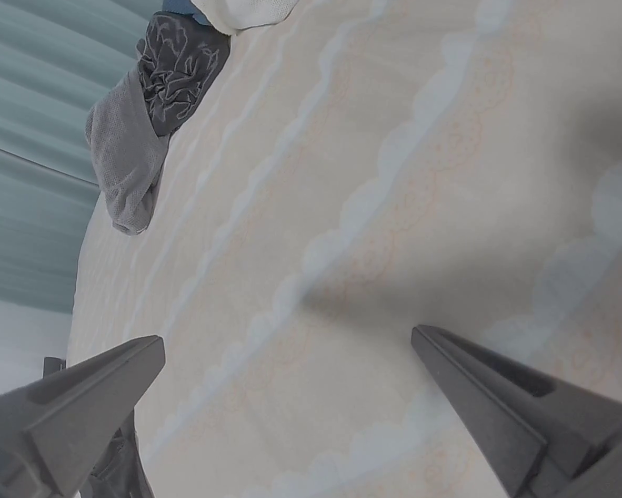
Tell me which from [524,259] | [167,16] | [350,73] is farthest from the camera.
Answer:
[167,16]

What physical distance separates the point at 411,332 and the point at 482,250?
0.037 m

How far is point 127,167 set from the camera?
311 mm

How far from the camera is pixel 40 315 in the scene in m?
1.790

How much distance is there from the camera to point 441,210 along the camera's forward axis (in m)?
0.095

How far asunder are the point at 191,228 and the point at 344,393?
0.611 feet

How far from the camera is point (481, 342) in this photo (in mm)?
79

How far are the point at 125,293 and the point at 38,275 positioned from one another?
88.76 inches

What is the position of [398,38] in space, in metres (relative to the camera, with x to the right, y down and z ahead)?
(0.049, -0.106, 0.113)

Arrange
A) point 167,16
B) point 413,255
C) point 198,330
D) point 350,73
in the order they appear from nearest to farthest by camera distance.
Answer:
point 413,255 → point 350,73 → point 198,330 → point 167,16

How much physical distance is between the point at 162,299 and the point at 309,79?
234 millimetres

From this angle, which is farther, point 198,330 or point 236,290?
point 198,330

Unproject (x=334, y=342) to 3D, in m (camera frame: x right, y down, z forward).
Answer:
(0.011, 0.040, 0.116)

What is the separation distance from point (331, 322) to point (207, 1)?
30.6 centimetres

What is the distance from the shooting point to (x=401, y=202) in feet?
0.347

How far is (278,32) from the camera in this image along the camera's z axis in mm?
200

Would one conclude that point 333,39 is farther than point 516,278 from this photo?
Yes

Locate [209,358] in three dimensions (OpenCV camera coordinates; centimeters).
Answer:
(-6.7, 7.6, 17.4)

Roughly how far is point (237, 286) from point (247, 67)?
0.209 m

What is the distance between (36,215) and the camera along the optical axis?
4.099 feet

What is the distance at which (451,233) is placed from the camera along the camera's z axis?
9.2 centimetres

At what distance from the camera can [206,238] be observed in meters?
0.205

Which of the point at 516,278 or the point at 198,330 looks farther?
the point at 198,330
